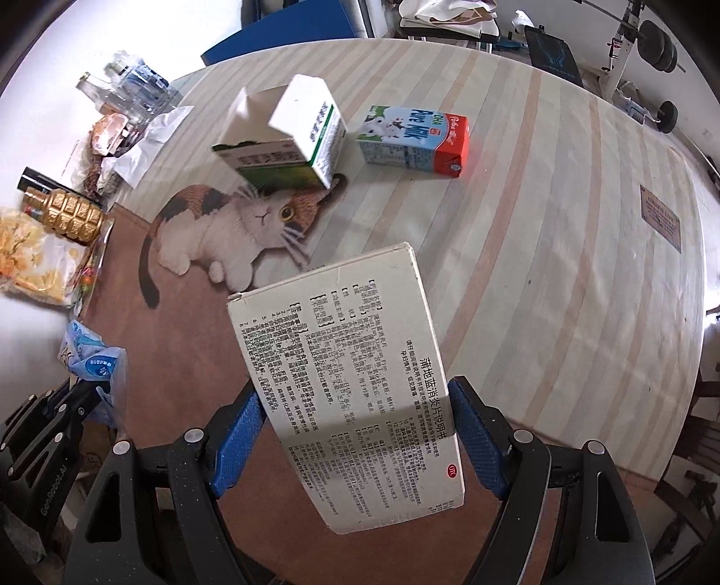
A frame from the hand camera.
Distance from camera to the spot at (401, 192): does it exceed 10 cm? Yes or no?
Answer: yes
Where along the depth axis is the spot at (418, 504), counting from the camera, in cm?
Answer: approximately 9.4 cm
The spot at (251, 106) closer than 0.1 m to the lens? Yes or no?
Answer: no
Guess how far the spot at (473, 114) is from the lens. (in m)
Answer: approximately 0.213 m
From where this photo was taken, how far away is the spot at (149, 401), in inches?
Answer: approximately 10.0 in
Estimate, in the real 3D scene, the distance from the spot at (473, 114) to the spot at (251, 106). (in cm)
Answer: approximately 21.5 cm
